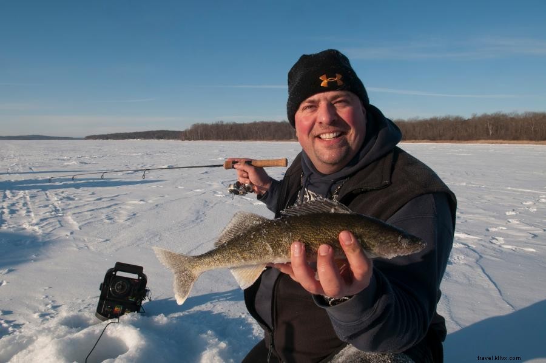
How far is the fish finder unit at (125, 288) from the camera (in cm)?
95.0
